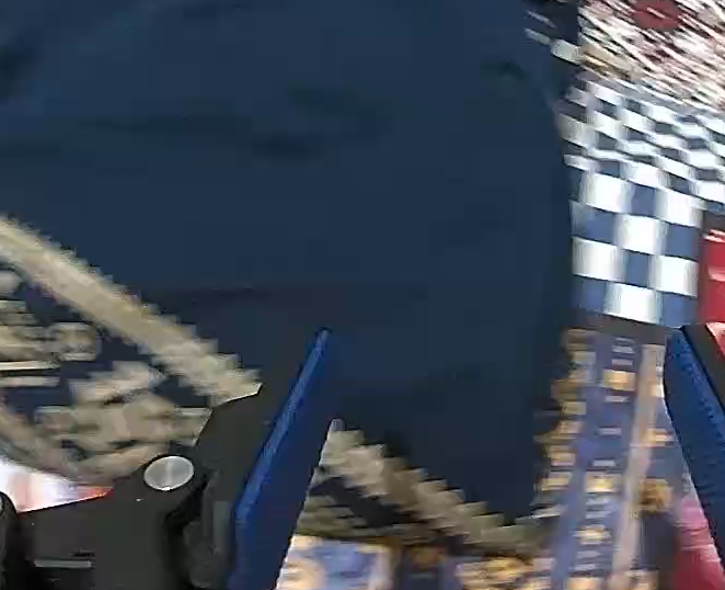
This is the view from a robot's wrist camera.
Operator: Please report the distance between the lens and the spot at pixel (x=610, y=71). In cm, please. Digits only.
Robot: 30.5
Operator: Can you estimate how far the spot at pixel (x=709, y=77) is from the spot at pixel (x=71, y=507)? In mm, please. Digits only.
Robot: 344
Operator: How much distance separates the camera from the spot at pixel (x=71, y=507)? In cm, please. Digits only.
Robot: 8.2
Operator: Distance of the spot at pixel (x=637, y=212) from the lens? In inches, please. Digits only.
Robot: 9.0
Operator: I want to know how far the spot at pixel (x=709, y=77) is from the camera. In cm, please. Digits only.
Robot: 30.6
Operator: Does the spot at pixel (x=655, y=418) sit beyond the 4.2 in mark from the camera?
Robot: Yes.
